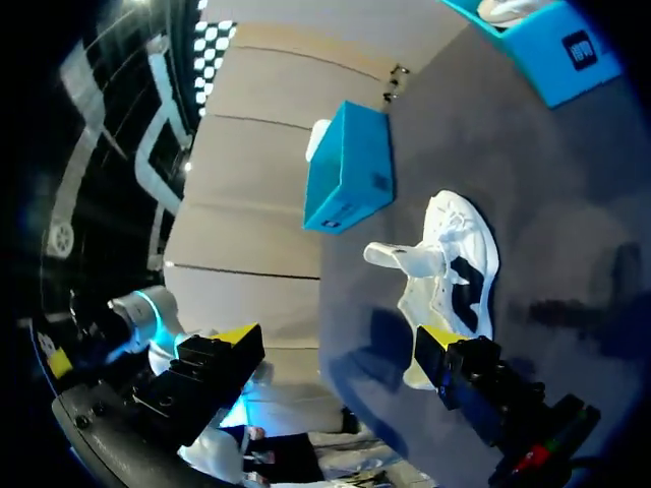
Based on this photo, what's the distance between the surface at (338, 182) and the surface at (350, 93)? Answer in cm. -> 162.6cm.
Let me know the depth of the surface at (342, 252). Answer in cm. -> 78.1cm.
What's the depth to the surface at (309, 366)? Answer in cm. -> 191.3cm.
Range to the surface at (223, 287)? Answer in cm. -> 153.3cm.
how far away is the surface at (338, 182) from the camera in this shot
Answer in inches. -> 34.1in.
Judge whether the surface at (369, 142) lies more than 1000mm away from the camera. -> Nope.
